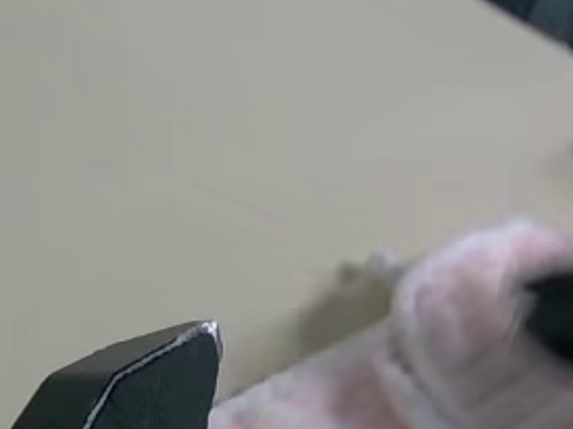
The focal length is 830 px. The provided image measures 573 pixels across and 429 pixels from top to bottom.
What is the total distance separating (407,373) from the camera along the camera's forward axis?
0.251 m

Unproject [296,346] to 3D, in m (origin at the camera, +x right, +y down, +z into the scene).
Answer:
(0.004, 0.044, 0.276)

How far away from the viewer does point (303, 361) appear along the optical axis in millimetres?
269

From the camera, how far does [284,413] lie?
245 millimetres

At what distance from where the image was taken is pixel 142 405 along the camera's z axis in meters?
0.082

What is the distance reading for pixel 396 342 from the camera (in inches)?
10.26

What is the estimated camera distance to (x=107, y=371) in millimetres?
81

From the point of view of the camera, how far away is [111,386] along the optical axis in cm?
7.8

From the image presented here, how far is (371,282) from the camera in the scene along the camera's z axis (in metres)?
0.327

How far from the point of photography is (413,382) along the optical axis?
0.248 meters

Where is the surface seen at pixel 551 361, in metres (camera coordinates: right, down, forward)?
(0.075, 0.042, 0.224)
